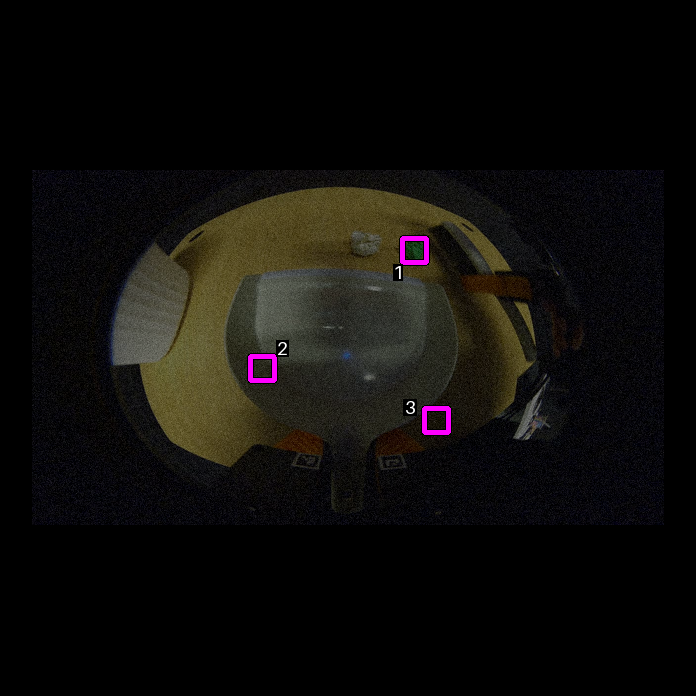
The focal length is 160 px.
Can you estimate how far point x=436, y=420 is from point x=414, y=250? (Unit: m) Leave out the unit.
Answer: 0.295
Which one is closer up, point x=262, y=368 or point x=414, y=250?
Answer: point x=262, y=368
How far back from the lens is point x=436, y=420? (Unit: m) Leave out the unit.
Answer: 0.190
